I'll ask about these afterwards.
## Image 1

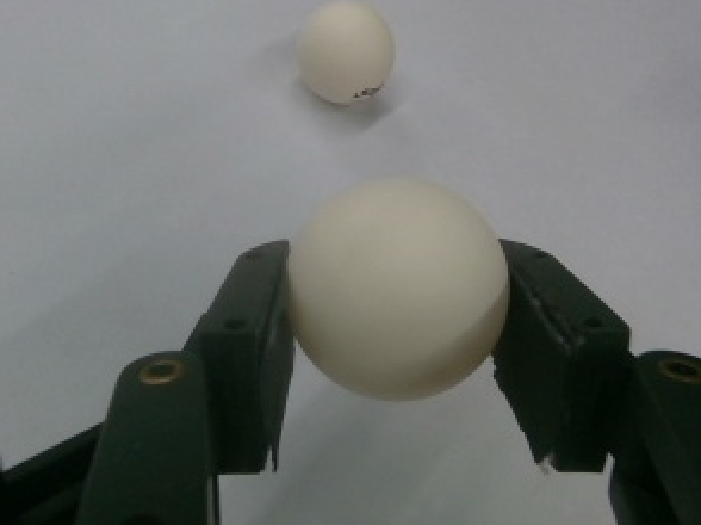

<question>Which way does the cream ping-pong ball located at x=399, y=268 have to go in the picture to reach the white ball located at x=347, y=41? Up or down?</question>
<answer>up</answer>
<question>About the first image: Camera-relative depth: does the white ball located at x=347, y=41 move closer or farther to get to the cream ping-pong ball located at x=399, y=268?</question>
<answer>closer</answer>
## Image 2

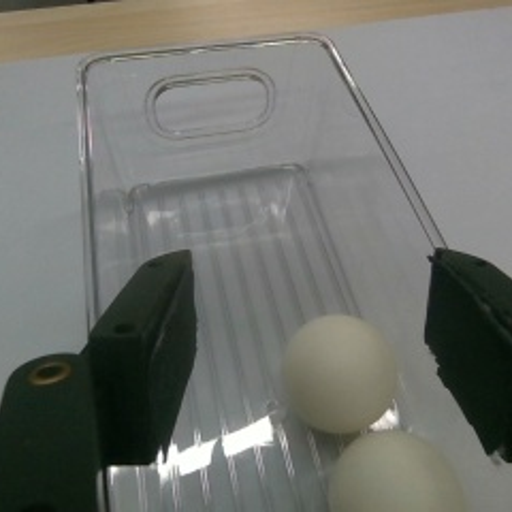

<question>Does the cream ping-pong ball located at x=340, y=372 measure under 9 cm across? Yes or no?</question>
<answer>yes</answer>
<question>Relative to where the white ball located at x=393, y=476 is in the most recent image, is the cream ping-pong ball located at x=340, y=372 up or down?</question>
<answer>up</answer>
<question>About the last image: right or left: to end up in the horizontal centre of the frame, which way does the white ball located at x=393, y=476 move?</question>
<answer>left</answer>
